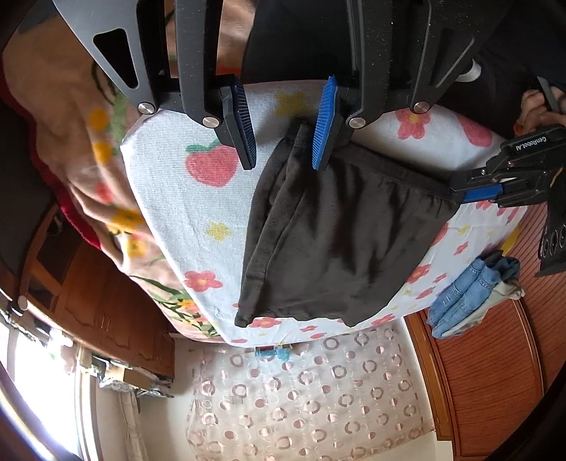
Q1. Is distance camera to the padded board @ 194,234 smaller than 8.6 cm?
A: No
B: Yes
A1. A

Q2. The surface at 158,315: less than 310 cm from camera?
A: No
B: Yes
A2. B

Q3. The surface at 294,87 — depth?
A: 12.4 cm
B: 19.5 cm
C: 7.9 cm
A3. A

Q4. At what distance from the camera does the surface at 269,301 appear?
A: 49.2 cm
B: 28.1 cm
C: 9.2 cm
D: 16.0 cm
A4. B

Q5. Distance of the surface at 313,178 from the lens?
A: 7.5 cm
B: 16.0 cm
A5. B

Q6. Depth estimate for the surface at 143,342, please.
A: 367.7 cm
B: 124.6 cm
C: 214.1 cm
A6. B

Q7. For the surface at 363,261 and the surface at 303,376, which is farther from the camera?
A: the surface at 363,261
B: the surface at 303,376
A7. B

